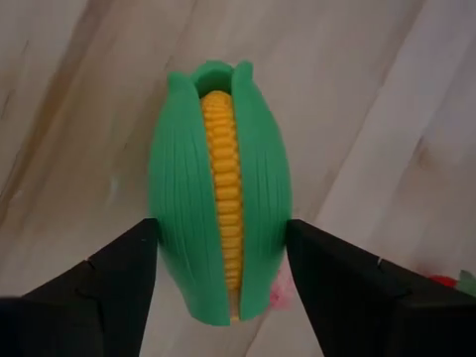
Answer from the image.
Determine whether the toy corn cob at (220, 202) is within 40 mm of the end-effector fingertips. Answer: yes
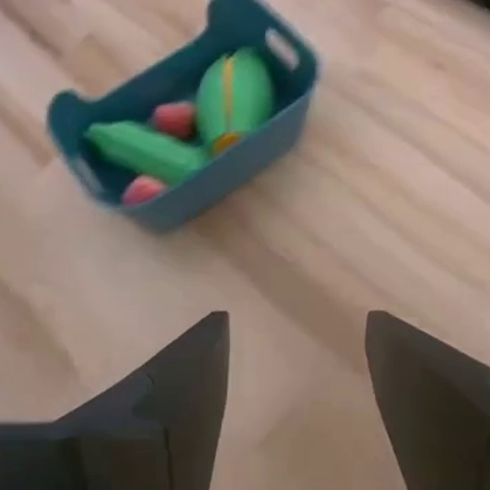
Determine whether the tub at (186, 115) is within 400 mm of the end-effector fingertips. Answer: yes
